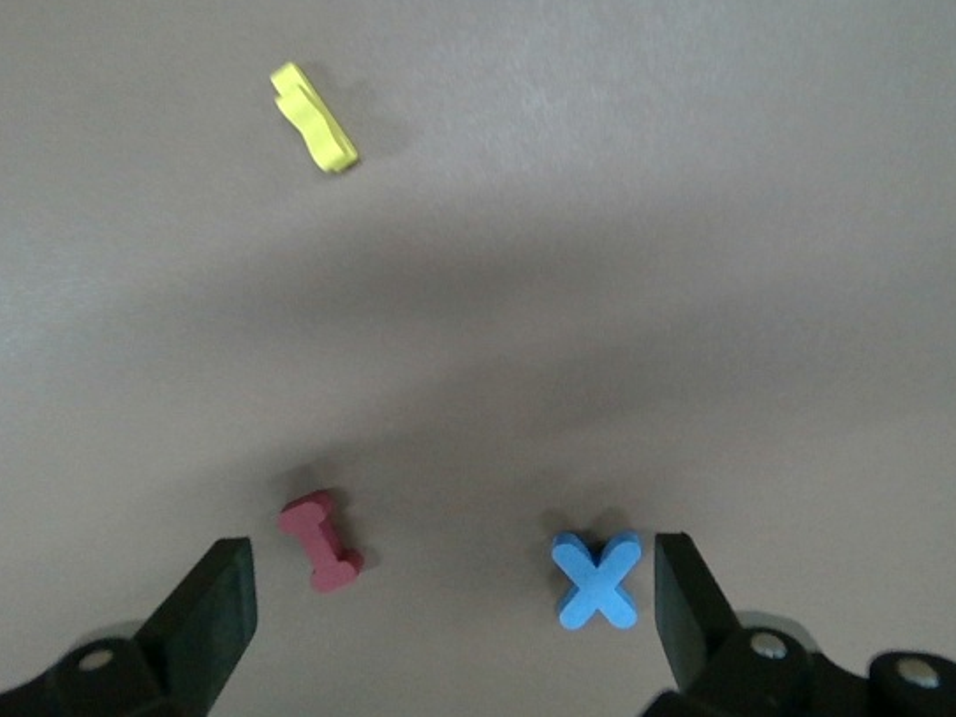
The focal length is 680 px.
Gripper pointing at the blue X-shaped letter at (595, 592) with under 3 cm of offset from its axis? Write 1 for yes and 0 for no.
0

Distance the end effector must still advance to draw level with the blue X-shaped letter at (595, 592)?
54 mm

